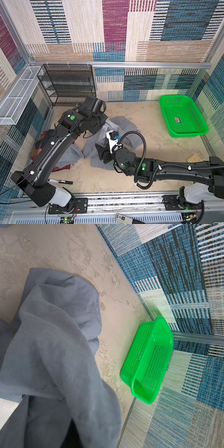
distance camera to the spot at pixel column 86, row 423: 6.7 centimeters
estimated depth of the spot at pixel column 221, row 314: 62.9 centimeters
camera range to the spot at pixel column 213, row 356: 73.4 centimeters
